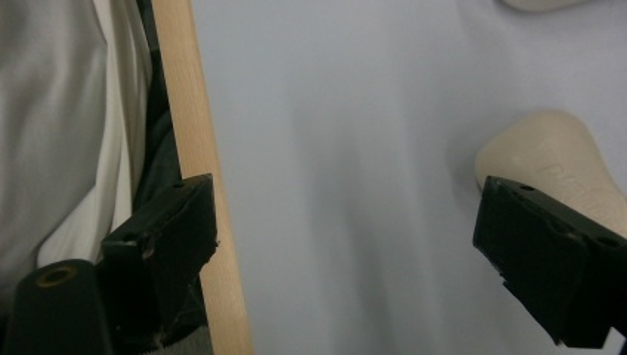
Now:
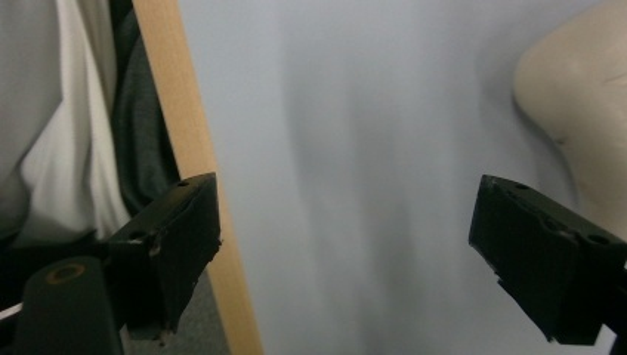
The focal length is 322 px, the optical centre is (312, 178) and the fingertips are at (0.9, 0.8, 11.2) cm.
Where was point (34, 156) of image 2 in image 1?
[56, 238]
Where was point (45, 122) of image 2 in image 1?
[73, 206]
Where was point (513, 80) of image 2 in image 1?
[475, 169]
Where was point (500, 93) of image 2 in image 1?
[467, 180]
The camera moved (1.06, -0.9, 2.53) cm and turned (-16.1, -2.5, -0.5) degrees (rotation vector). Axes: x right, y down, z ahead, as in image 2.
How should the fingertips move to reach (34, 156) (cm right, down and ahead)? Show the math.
Match in image 1: (56, 238)
Lens distortion: small
With the camera's turn undone = (56, 238) rotated by (16.1, 2.5, 0.5) degrees = (81, 144)
Shift in x = 81 - 34 = 47 px
Pixels from centre = 81 - 312 = -231 px
Depth = (focal length * move right - pixels from centre * move ahead) / shift = (322 * 1.06 - (-231) * 2.53) / 47 = (341.32 - (-584.43)) / 47 = 925.75 / 47 = 19.7 cm
Right of the camera: about -17.2 cm
Down from the camera: about -1.4 cm
Offset = (right, down, depth) - fingertips = (-17.2, -1.4, 19.7) - (0.9, 0.8, 11.2) = (-18.1, -2.2, 8.5) cm
Between the fingers? no
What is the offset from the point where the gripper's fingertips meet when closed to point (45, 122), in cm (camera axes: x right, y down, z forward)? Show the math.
Match in image 1: (73, 206)
Lens distortion: small
With the camera's turn undone = (73, 206) rotated by (16.1, 2.5, 0.5) degrees = (91, 113)
Shift in x = 91 - 45 = 46 px
Pixels from centre = 91 - 312 = -221 px
Depth = (focal length * move right - pixels from centre * move ahead) / shift = (322 * 1.06 - (-221) * 2.53) / 46 = (341.32 - (-559.13)) / 46 = 900.45 / 46 = 19.6 cm
Right of the camera: about -16.4 cm
Down from the camera: about -3.5 cm
Offset = (right, down, depth) - fingertips = (-16.4, -3.5, 19.6) - (0.9, 0.8, 11.2) = (-17.3, -4.3, 8.4) cm
Between the fingers? no
